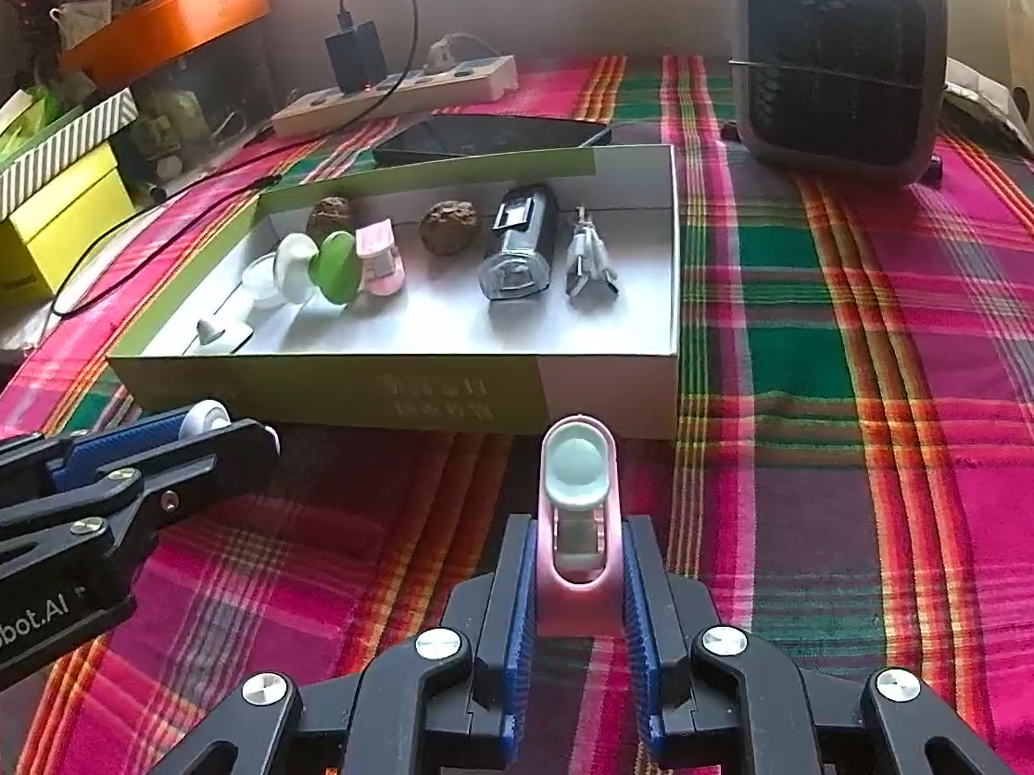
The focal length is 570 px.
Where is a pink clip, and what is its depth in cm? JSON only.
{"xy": [578, 527], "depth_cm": 11.5}
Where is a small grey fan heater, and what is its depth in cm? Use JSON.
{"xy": [841, 30], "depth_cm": 21.8}
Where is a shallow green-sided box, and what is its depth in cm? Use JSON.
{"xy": [435, 356], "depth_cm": 15.8}
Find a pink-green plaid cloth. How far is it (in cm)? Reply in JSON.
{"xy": [949, 452], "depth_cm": 15.4}
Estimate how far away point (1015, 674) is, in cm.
10.2
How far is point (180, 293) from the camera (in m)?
0.236
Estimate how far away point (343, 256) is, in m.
0.233
